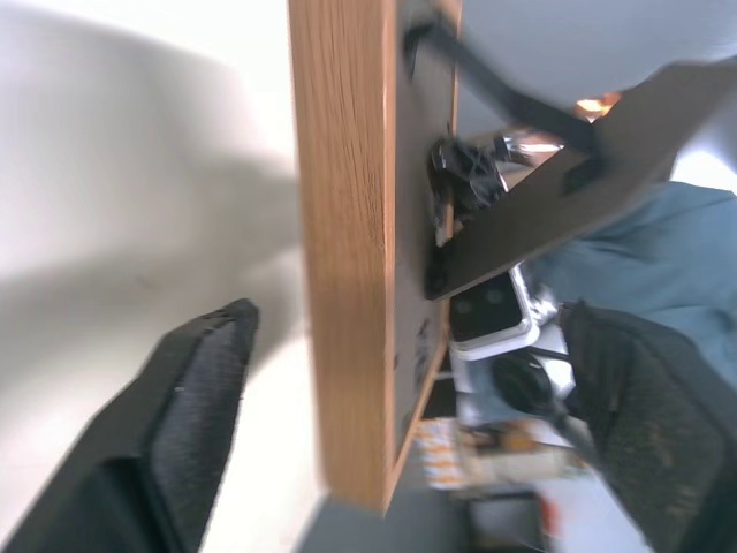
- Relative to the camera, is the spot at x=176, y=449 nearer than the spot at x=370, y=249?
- Yes
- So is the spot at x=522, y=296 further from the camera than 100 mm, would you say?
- Yes
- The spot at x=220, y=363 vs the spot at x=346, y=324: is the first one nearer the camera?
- Yes
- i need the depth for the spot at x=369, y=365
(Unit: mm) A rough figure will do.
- About 108 mm
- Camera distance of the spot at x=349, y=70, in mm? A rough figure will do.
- About 88 mm
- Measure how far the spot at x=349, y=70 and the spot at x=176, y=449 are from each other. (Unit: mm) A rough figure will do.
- About 73 mm
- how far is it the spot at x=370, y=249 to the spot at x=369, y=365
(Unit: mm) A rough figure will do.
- About 28 mm
